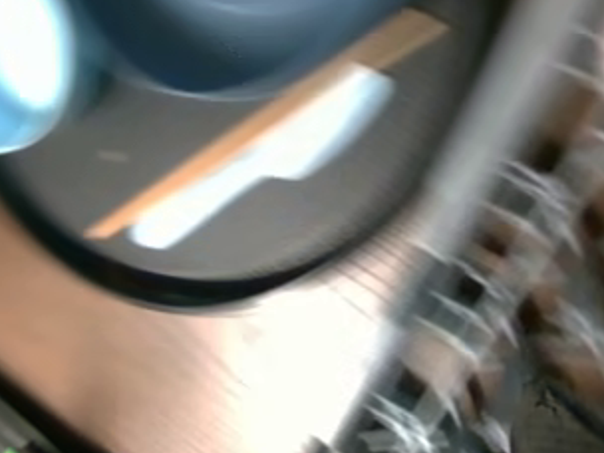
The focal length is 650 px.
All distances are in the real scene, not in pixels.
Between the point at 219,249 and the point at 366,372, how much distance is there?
0.483 feet

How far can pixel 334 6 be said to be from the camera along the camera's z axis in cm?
30.9

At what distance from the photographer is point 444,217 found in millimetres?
234

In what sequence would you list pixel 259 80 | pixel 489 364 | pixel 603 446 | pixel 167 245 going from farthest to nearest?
1. pixel 167 245
2. pixel 489 364
3. pixel 259 80
4. pixel 603 446

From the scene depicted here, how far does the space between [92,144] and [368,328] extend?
0.202 m

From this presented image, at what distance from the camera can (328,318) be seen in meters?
0.374

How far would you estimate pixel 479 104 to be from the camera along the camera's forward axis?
1.023 ft

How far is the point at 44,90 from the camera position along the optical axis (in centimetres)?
39.5

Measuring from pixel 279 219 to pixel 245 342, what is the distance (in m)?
0.086

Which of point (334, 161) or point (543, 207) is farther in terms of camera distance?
point (334, 161)

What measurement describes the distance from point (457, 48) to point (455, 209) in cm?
10.9

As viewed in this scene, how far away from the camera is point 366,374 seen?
26.0 cm

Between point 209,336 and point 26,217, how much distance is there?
0.487 feet

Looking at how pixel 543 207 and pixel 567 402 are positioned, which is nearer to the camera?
pixel 567 402

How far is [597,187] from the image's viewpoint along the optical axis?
306mm

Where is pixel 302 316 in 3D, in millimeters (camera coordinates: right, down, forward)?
(-1, 52, 379)

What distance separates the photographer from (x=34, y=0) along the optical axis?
37.9 cm

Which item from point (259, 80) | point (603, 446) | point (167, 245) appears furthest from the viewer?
point (167, 245)

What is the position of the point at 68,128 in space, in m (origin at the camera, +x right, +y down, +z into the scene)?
(-0.151, -0.064, 0.398)

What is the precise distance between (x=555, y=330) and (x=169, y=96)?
0.771 feet

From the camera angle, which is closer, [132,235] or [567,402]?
[567,402]

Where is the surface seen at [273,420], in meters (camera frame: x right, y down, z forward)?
(-0.019, 0.119, 0.406)

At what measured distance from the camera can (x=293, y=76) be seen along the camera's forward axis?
0.290 meters
